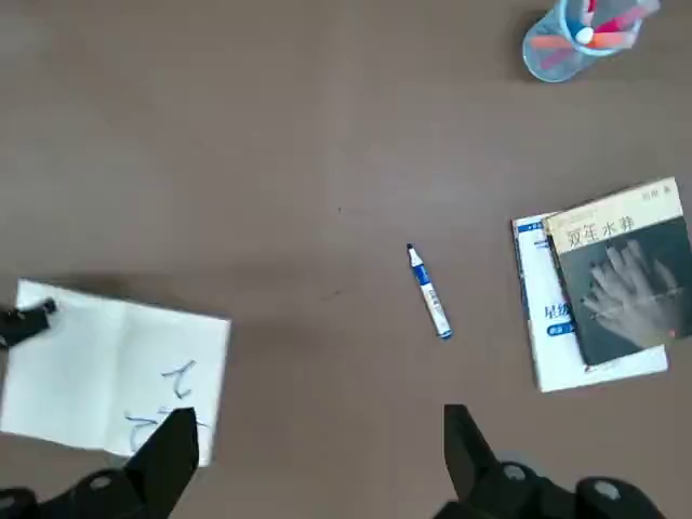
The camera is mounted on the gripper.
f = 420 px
Quick one: depth of point 216,389 in metres?
Approx. 0.576 m

Judging from the image, how far is point 67,394 from point 102,274 in metres?
Approx. 0.173 m

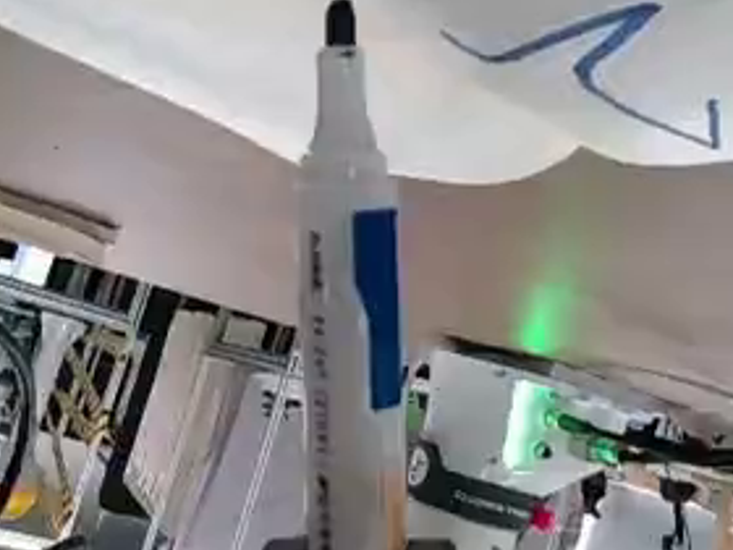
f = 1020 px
Quick one: depth of point 383,242 in metres?
Approx. 0.130 m

Judging from the image, how far is point 558,454 from point 383,242 in metres?
Approx. 0.795 m

